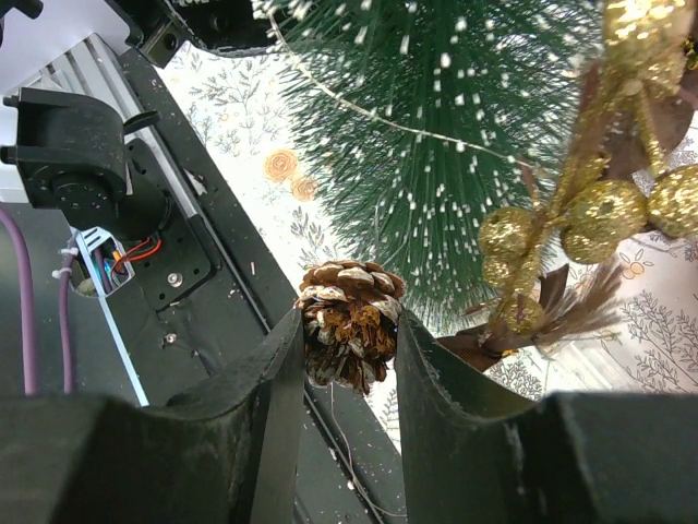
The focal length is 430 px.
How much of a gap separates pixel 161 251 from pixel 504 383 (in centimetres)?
33.4

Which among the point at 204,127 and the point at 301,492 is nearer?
the point at 301,492

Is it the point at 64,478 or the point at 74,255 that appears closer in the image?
the point at 64,478

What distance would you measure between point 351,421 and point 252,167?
265 millimetres

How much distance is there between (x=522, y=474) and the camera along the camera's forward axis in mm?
30

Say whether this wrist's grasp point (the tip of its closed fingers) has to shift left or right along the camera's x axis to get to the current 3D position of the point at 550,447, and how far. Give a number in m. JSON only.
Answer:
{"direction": "right", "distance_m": 0.017}

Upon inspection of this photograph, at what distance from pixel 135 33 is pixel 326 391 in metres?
0.277

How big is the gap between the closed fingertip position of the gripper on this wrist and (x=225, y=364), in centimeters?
25.7

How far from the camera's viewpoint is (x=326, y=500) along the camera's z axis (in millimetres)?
322

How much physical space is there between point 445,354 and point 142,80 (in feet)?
1.875

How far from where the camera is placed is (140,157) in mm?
468

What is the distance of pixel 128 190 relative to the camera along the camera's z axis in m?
0.350

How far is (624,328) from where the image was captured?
31.5cm

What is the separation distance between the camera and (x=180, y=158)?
46.7 centimetres

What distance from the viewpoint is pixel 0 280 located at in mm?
461

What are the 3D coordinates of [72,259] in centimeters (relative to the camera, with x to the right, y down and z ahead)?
(-29.8, -0.8, 44.8)

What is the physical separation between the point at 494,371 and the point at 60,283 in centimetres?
43.3

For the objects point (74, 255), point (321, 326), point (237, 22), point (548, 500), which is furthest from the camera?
point (74, 255)

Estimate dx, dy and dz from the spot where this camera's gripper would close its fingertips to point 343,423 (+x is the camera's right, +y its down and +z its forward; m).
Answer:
(-0.006, 0.105, 0.192)

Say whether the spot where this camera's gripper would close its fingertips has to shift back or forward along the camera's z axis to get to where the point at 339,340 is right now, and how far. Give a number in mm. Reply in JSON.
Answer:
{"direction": "back", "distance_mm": 19}

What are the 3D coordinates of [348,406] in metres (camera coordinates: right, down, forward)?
(-0.004, 0.113, 0.344)

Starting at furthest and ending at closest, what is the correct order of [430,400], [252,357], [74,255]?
1. [74,255]
2. [252,357]
3. [430,400]

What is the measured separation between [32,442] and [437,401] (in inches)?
2.26

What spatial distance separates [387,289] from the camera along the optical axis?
0.141 meters

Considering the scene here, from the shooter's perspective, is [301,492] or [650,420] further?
[301,492]

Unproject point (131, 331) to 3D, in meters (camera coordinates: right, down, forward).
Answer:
(-0.211, 0.061, 0.403)

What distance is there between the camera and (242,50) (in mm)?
162
